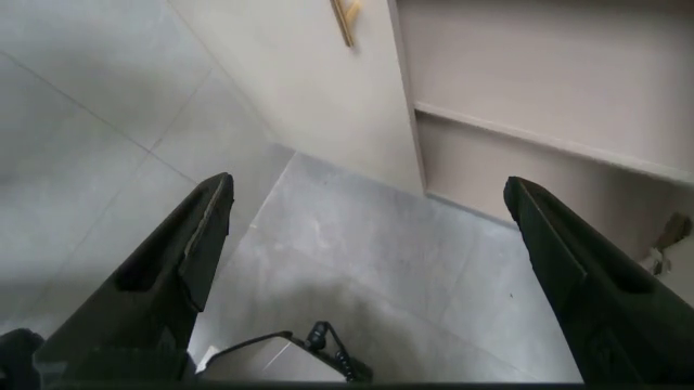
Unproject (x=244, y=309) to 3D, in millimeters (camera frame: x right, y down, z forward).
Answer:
(-260, 298, 920)

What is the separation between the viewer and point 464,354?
0.733 metres

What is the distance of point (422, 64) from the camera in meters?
0.546

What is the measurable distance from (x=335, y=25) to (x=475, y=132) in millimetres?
475

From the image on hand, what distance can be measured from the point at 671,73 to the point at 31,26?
81.4 centimetres

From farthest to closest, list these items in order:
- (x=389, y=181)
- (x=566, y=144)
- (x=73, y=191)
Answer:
(x=389, y=181) > (x=73, y=191) > (x=566, y=144)

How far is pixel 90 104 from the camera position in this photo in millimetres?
560

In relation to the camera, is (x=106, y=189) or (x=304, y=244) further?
(x=304, y=244)

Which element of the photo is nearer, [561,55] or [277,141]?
[561,55]

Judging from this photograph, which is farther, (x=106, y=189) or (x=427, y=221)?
(x=427, y=221)

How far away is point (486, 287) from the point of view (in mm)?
772

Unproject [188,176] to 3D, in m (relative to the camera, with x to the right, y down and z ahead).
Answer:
(-0.340, -0.039, 0.772)

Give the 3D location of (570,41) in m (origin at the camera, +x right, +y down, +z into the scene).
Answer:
(0.315, -0.213, 0.496)

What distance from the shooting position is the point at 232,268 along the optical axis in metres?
0.980

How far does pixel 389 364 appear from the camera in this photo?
2.521ft

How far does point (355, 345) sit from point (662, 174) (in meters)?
0.638

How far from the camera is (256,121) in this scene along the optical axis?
0.874 metres

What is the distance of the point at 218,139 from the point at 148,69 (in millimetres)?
216

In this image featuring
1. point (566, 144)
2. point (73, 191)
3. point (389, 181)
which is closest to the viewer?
point (566, 144)

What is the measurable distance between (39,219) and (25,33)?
0.278 metres

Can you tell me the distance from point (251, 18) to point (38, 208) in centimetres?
44.6

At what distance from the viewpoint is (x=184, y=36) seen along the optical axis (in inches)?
25.06

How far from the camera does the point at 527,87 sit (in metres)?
0.485
